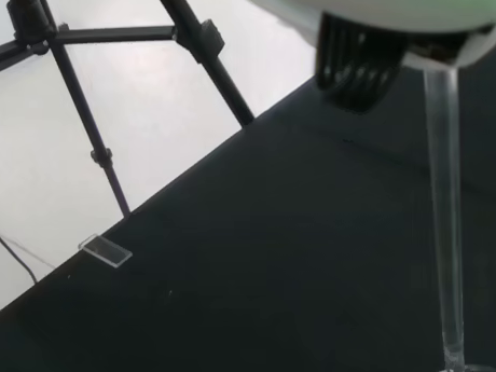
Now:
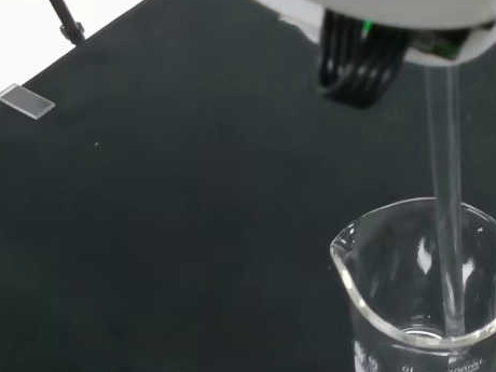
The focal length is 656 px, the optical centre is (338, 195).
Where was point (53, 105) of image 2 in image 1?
[130, 254]
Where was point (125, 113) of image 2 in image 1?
[193, 263]
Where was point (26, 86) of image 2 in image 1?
[105, 236]
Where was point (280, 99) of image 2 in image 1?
[325, 253]
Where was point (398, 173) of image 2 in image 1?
[429, 323]
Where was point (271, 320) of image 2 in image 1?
out of view
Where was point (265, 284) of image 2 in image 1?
out of view
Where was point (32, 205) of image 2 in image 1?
[120, 347]
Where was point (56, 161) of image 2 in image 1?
[137, 306]
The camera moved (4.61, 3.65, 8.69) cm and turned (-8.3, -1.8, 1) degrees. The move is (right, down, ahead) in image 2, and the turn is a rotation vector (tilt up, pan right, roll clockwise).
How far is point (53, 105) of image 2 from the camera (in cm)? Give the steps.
Match in image 1: (130, 254)
Lens distortion: small
Without the rotation = (130, 254) rotated by (8.3, 1.8, -1) degrees = (153, 162)
Disparity in x = 153 - 53 = 100 px
Pixels from centre = 153 - 338 = -185 px
Depth = (focal length * move right - pixels from centre * move ahead) / disparity = (656 * 4.61 - (-185) * 8.69) / 100 = (3024.16 - (-1607.65)) / 100 = 4631.81 / 100 = 46.3 cm
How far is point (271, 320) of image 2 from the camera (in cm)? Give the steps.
Match in image 1: out of view, so can't triangulate
Estimated depth ~ 34.3 cm
